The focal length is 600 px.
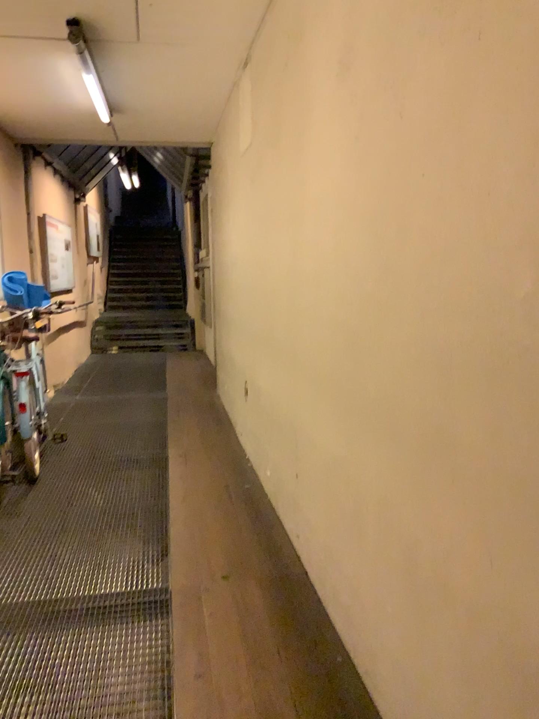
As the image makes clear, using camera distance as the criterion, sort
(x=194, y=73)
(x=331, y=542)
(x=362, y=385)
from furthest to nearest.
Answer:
(x=194, y=73) > (x=331, y=542) > (x=362, y=385)

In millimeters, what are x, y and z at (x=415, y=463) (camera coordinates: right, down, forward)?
(358, 272, 1453)

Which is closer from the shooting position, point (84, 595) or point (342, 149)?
point (342, 149)

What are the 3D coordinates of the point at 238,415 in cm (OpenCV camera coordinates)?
(-22, 48, 452)

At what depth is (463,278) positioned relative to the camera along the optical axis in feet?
3.98

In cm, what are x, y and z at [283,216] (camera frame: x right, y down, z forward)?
(7, -64, 282)

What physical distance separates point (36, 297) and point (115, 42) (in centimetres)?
227

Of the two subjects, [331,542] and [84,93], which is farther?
[84,93]

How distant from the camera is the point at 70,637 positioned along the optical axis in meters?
2.21

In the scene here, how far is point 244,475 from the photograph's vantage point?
3.97 meters

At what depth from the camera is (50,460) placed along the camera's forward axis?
445cm

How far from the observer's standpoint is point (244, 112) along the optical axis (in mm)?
3930

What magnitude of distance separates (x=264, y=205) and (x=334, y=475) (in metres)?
1.75

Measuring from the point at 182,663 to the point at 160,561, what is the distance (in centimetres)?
78

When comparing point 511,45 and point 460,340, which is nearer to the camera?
point 511,45

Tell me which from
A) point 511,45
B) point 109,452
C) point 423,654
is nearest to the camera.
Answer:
point 511,45

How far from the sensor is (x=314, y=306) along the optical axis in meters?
2.29

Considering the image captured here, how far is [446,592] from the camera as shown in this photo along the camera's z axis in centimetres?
131

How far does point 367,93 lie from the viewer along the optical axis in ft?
5.54

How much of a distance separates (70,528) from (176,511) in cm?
58

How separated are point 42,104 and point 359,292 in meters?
3.29

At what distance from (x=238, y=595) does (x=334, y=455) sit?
83 centimetres

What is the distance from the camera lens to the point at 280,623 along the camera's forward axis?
2.25 metres
